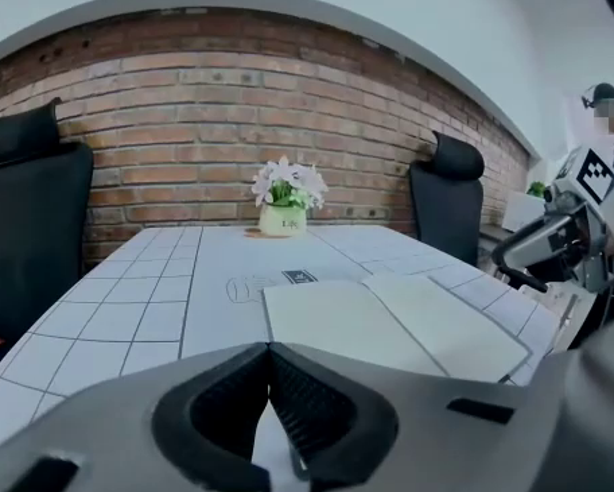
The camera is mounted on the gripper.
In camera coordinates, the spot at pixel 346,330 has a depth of 20.7 centimetres.
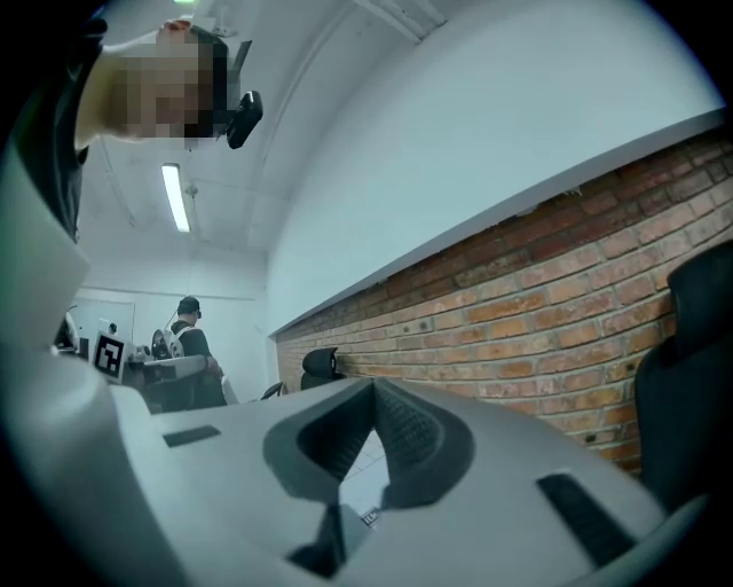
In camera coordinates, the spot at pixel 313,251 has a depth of 116.4 centimetres.
